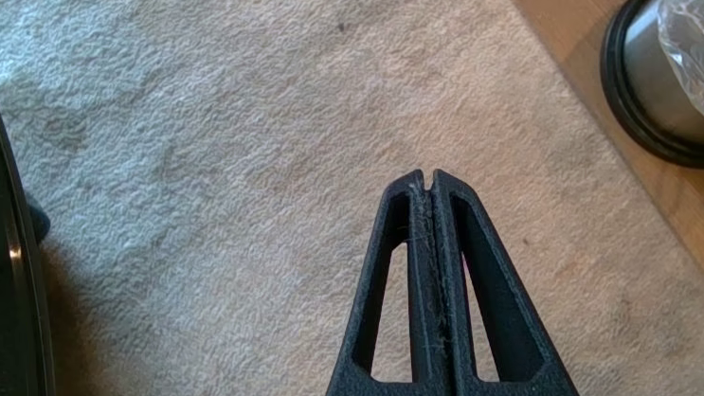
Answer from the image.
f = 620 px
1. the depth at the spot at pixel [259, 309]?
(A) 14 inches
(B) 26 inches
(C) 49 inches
(B)
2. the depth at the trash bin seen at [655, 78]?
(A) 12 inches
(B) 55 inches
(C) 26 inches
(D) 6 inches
(C)
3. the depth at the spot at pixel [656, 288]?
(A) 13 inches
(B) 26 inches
(B)
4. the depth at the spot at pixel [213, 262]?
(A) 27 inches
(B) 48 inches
(A)
